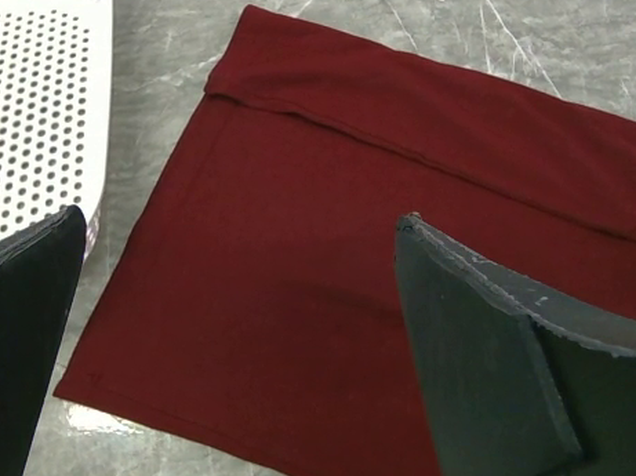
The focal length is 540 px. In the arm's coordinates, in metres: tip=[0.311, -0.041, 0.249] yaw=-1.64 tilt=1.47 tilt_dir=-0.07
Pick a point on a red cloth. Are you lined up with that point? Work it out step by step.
Red cloth: at (243, 334)
Going straight down, the gripper lands at: (240, 394)
Offset right in the picture: about 0.000 m
Offset up in the picture: about 0.038 m
Picture right, in the arm's axes = (cos(yaw), sin(yaw)) = (cos(-1.64), sin(-1.64)) = (-0.069, -0.998)
Picture up, in the arm's axes = (-sin(yaw), cos(yaw)) = (0.998, -0.069)
Move = offset right * picture right + offset up * picture up = 0.000 * (-0.069, -0.998) + 0.038 * (0.998, -0.069) = (0.038, -0.003) m
Goal = tip + move = (0.311, -0.041) + (0.038, -0.003) = (0.349, -0.044) m
Length of the move = sqrt(0.038^2 + (-0.003)^2) = 0.038 m
Lined up (within 0.02 m)? 0.038 >= 0.02, so no
